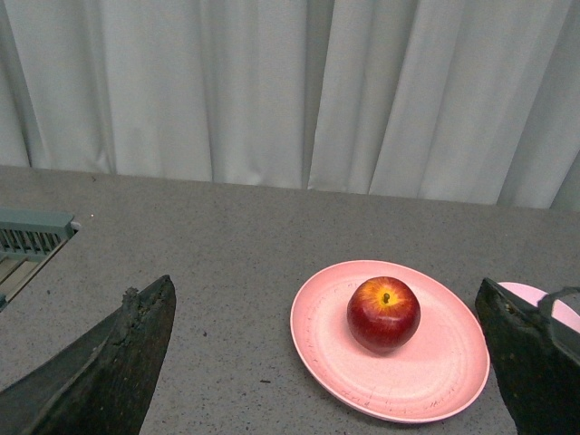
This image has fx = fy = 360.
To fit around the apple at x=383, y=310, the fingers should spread 8cm.
